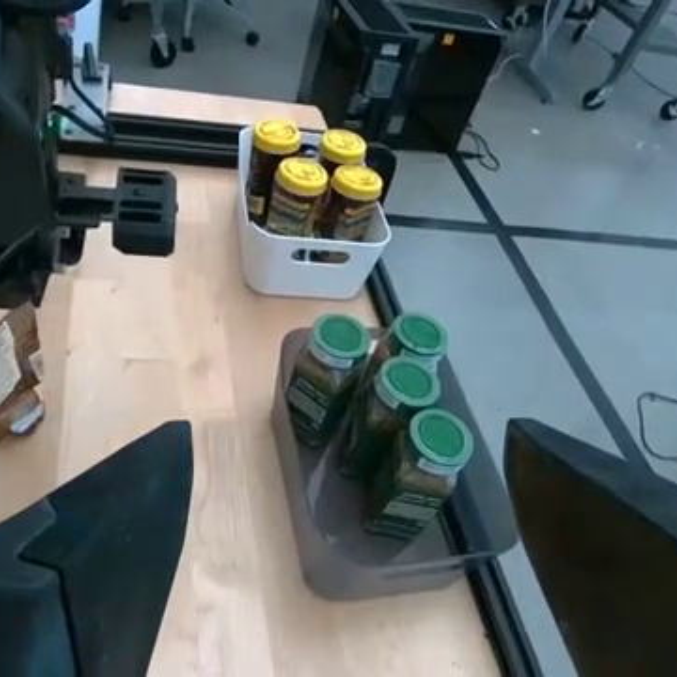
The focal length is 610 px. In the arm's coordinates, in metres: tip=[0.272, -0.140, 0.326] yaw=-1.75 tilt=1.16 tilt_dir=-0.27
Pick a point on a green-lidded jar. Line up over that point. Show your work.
Green-lidded jar: at (424, 463)
Going straight down, the gripper lands: below the picture
Offset right in the picture ~ 0.126 m
Offset up in the picture ~ 0.161 m
Picture right, in the arm's axes = (cos(yaw), sin(yaw)) = (cos(-1.75), sin(-1.75)) = (-0.178, -0.984)
Picture up, in the arm's axes = (-sin(yaw), cos(yaw)) = (0.984, -0.178)
Move = offset right * picture right + offset up * picture up = 0.126 * (-0.178, -0.984) + 0.161 * (0.984, -0.178) = (0.136, -0.153) m
Goal = tip + move = (0.272, -0.140) + (0.136, -0.153) = (0.408, -0.293) m
Length of the move = sqrt(0.136**2 + (-0.153)**2) = 0.205 m
Already lined up (within 0.02 m)? 0.205 >= 0.02, so no
